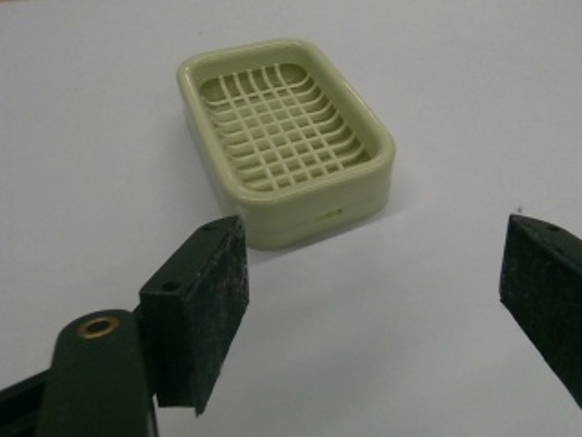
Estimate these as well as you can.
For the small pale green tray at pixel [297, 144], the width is eight centimetres.
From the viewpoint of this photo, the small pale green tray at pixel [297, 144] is twenty-one centimetres away.
